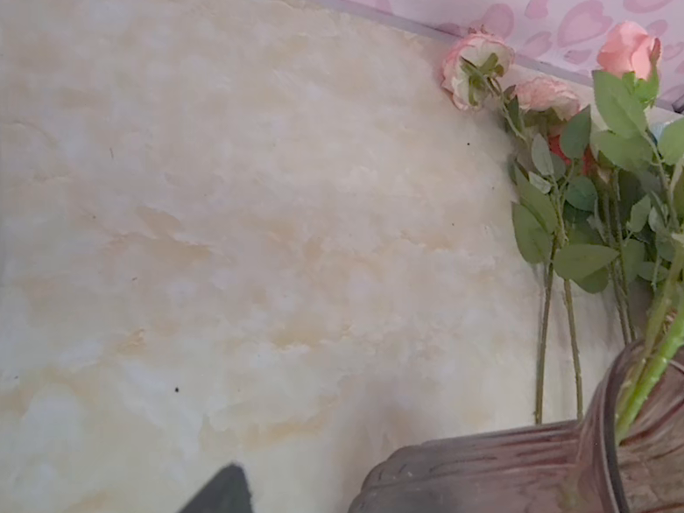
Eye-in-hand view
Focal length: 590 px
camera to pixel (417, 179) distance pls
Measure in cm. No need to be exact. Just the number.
50
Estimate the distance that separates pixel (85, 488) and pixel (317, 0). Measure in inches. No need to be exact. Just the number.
16
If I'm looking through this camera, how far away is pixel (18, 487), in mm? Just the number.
325
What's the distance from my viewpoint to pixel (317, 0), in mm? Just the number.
551
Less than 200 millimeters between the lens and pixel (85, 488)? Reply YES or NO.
NO
